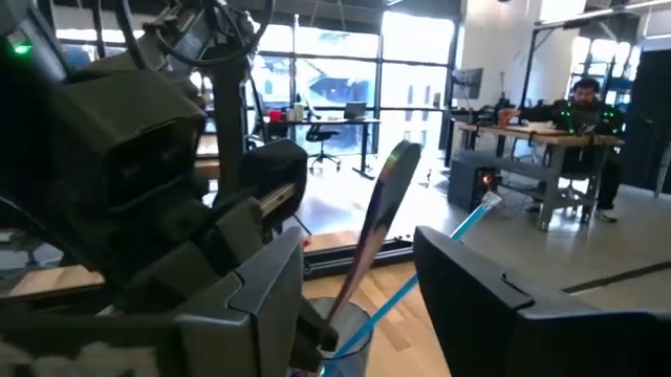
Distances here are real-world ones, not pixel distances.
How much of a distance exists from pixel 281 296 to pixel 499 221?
347.5 cm

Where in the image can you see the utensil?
[383, 219]

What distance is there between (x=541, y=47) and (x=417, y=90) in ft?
5.404

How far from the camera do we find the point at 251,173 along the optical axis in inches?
7.82

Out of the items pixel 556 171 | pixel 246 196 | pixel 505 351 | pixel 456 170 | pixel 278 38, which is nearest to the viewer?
pixel 505 351

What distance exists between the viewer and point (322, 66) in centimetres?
446.1

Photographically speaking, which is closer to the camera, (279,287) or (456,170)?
(279,287)

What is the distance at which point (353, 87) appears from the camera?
15.255 feet

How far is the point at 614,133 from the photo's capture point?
119.58 inches

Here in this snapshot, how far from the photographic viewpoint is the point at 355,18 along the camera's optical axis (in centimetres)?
442.5

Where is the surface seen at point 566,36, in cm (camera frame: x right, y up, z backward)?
(247.0, 157.8, -357.4)

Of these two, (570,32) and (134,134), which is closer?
(134,134)

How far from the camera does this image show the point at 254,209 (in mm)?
170

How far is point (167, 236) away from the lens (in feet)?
0.502

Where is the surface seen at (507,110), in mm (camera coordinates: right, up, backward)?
(1803, 771, -3509)

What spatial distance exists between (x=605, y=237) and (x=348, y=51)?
11.391 ft

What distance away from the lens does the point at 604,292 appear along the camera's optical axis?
2080 mm

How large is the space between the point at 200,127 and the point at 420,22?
17.100 feet
